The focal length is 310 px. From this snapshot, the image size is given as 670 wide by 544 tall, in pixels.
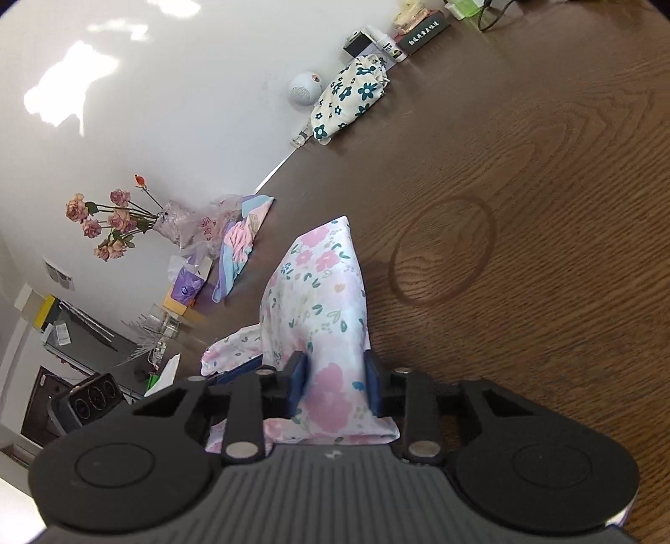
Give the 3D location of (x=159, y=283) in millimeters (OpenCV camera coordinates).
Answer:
(-1017, 2, 1606)

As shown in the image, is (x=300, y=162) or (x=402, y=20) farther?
(x=300, y=162)

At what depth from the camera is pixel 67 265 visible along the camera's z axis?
1686 millimetres

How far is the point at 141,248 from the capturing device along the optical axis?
135.1 centimetres

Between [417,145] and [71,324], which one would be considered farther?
[71,324]

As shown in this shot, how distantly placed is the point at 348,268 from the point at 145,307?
2.229 metres

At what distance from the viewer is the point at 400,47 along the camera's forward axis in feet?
1.443

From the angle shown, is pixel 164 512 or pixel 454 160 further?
pixel 454 160

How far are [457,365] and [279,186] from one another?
61.6 cm

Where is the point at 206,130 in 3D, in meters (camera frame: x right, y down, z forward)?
(-0.362, -0.431, 0.752)

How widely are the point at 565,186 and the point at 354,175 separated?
0.246 m

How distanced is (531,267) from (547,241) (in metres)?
0.015

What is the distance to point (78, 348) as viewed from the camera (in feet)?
7.680

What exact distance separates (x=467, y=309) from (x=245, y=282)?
395mm

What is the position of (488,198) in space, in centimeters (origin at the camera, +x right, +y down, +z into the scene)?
(8.8, -4.8, 15.9)

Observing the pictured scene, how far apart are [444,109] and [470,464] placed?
0.294 meters

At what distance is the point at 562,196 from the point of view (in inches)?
4.64

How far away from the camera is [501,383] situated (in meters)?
0.107

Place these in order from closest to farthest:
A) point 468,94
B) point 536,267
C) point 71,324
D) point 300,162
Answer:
1. point 536,267
2. point 468,94
3. point 300,162
4. point 71,324

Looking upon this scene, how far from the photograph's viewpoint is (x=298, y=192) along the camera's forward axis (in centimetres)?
49.1

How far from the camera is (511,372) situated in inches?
4.17

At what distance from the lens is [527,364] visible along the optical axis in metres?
0.102

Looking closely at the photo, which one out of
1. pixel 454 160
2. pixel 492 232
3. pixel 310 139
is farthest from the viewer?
pixel 310 139
